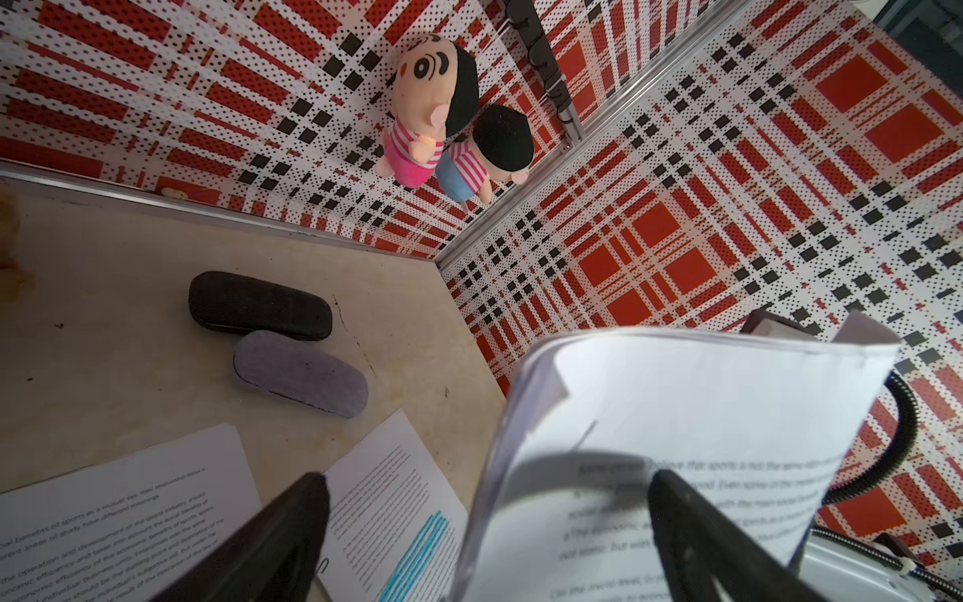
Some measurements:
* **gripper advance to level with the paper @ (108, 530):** 8.3 centimetres
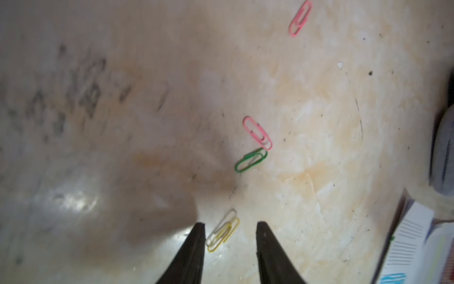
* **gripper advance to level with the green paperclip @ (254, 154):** 3.6 centimetres
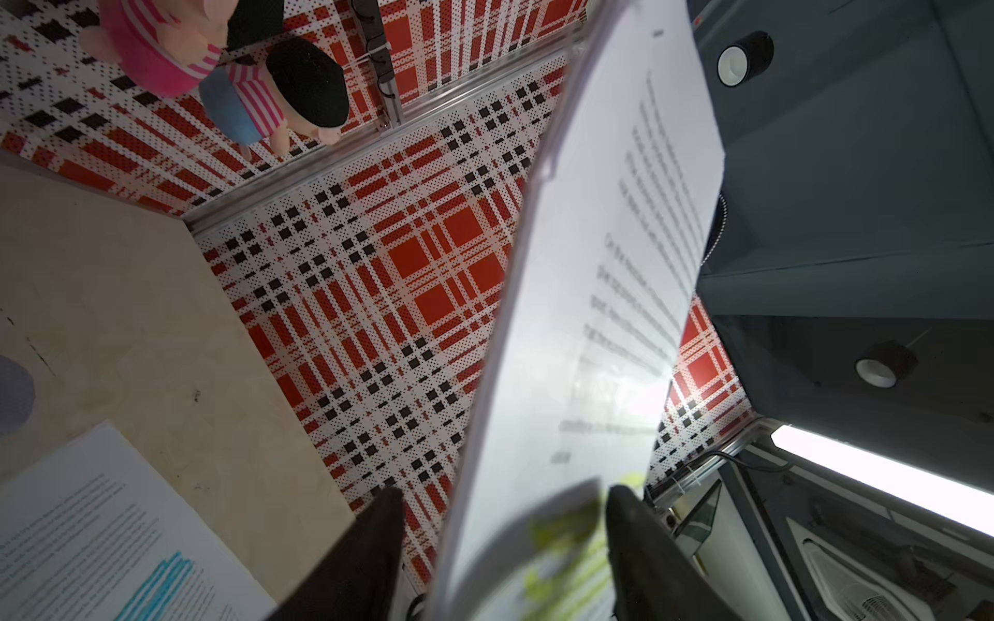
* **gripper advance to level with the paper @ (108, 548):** 12.2 centimetres
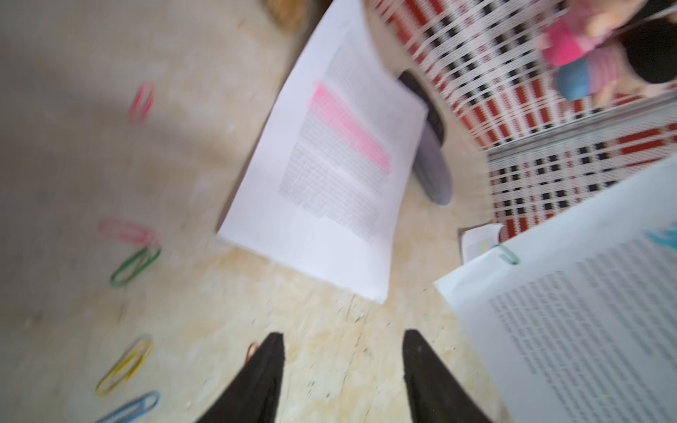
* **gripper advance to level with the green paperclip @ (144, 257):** 5.8 centimetres
